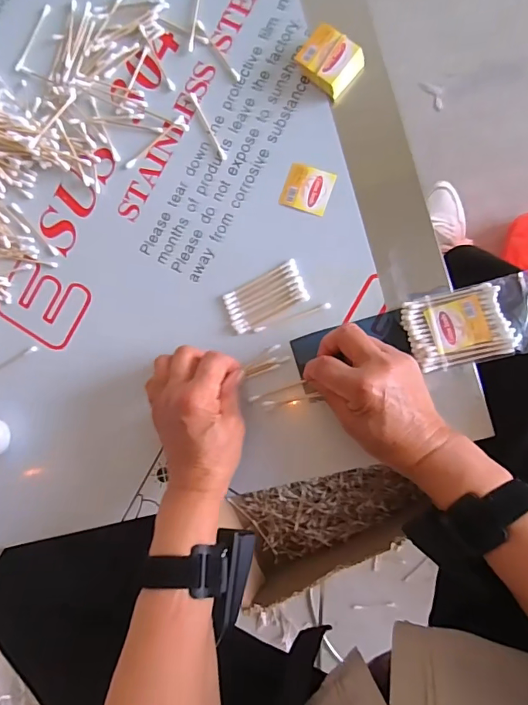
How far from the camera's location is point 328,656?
2.615ft

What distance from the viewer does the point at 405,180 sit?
0.40 meters

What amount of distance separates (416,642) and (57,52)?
0.61 meters

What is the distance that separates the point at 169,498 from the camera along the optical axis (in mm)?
360

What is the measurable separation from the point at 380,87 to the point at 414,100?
55.1 cm

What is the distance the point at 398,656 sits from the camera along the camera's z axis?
31.9 centimetres

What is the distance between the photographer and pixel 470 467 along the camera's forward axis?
1.052 feet

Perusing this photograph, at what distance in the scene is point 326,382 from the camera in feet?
1.15

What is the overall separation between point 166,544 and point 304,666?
0.16m

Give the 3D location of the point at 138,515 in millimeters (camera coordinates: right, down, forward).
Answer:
(-119, 154, 428)

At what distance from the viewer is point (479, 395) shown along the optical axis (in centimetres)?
38.4

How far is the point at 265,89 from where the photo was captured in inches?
16.71

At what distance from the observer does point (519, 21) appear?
0.85 m

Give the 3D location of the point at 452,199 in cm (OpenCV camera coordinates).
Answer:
(32.6, -26.5, 78.1)

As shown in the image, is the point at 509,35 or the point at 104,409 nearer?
the point at 104,409

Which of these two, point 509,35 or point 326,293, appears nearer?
point 326,293

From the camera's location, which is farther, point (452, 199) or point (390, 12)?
point (390, 12)

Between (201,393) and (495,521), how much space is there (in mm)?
223

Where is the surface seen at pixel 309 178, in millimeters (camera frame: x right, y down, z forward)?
(42, -158, 413)

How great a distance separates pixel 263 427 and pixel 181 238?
0.20 meters

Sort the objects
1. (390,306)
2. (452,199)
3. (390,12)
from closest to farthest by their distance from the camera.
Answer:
1. (390,306)
2. (452,199)
3. (390,12)

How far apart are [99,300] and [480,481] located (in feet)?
1.20

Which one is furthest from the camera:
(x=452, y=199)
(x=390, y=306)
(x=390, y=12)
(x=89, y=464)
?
(x=390, y=12)
